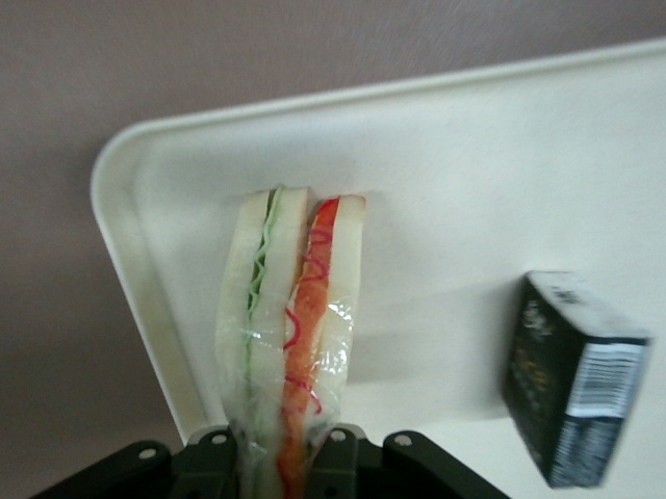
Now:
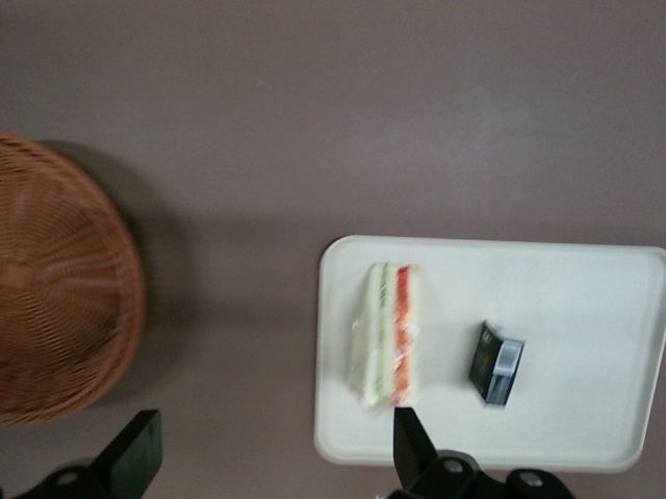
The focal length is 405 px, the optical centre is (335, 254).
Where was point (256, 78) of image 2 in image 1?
out of view
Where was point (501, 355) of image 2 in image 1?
[584, 378]
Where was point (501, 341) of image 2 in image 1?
[581, 339]
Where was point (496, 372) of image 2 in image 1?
[577, 416]
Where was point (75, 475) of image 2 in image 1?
on the gripper
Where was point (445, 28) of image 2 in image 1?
out of view
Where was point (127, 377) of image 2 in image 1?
out of view
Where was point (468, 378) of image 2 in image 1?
[504, 397]
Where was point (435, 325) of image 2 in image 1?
[412, 303]
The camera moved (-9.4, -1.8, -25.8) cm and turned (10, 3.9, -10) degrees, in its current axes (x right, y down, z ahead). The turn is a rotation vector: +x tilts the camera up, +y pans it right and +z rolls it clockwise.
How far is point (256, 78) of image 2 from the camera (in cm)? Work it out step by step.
Same point in image 1: out of view, so can't triangulate
Depth by eye ≈ 39.9 cm
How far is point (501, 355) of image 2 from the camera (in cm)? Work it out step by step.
Same point in image 1: (584, 378)
Lens distortion: small
Without the rotation = (584, 378) rotated by (-10, -3.9, 10) degrees = (534, 496)
Shift in y = 496 - 355 = 141 px
Pixels from centre = 496 - 254 = 242 px
Depth = (focal length · move down - pixels from centre · move ahead) / shift = (405 · (-1.8) - 242 · (-25.8)) / 141 = (-729 - (-6243.6)) / 141 = 5514.6 / 141 = 39.1 cm
